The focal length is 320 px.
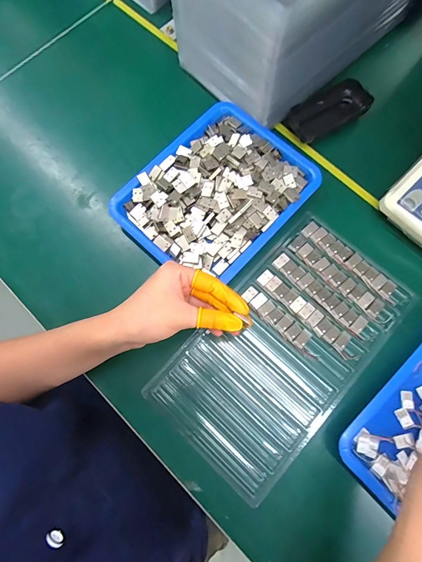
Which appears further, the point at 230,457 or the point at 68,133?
the point at 68,133

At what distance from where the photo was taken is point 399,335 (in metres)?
0.359

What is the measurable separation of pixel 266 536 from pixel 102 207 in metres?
0.416

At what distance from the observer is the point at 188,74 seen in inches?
17.76

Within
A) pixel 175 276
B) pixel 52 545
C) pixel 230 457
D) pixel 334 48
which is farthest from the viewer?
pixel 334 48

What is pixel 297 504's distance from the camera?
0.337 meters

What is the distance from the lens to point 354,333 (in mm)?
356

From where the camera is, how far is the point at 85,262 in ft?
1.276

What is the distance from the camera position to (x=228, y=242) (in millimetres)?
379

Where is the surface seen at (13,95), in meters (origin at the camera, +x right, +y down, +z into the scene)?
(-0.293, -0.275, 0.466)

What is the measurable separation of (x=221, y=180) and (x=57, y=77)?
0.317 meters

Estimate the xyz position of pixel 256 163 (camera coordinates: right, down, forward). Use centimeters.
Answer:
(5.5, -14.2, 38.1)

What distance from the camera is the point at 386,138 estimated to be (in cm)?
50.3

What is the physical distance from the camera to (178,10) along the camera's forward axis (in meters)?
0.376

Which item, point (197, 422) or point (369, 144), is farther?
point (369, 144)

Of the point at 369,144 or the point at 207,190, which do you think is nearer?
the point at 207,190

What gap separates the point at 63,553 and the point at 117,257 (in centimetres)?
28.2

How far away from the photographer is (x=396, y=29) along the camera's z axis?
17.99 inches

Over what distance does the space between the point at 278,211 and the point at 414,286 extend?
183 mm

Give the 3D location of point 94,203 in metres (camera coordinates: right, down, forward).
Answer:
(-0.151, -0.101, 0.409)

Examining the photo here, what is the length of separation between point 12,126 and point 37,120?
0.114 feet

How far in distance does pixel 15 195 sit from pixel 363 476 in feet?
1.684

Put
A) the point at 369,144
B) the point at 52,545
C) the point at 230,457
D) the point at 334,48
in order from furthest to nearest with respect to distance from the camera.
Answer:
1. the point at 369,144
2. the point at 334,48
3. the point at 230,457
4. the point at 52,545
